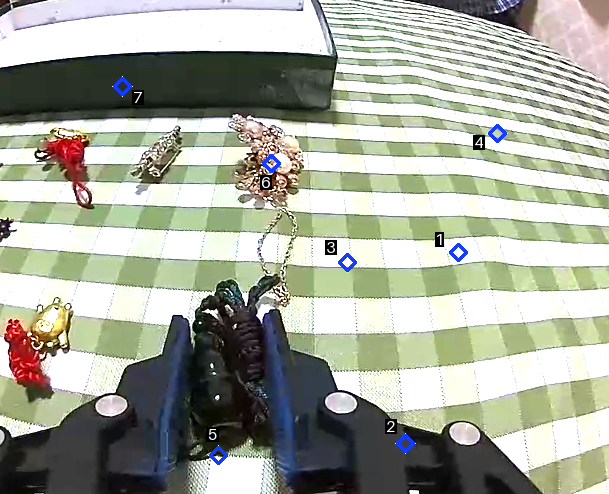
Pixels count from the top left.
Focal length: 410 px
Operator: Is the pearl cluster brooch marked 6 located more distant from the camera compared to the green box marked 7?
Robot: Nope.
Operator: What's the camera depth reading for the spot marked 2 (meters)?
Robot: 0.07 metres.
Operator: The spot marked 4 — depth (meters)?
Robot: 0.24 metres.
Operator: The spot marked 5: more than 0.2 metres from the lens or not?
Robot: Nope.
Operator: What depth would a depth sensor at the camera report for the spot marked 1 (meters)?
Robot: 0.17 metres.
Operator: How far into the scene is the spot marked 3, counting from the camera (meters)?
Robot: 0.16 metres.
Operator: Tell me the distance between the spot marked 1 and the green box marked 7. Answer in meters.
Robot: 0.20 metres.
